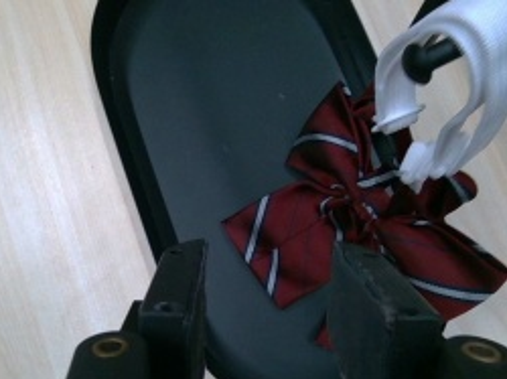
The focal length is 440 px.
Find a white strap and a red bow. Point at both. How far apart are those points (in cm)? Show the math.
White strap: pixel (485, 25), depth: about 8.4 cm
Red bow: pixel (351, 205), depth: about 22.8 cm
Gap across the image: about 2.7 cm
Depth gap = 22.8 - 8.4 = 14.4 cm
Distance = sqrt(gap across the image^2 + depth gap^2) = sqrt(2.7^2 + 14.4^2) = 14.7 cm
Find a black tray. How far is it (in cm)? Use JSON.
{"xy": [220, 69], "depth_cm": 27.7}
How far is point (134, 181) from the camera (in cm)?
27.6
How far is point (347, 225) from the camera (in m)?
0.243
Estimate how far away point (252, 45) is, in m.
0.277
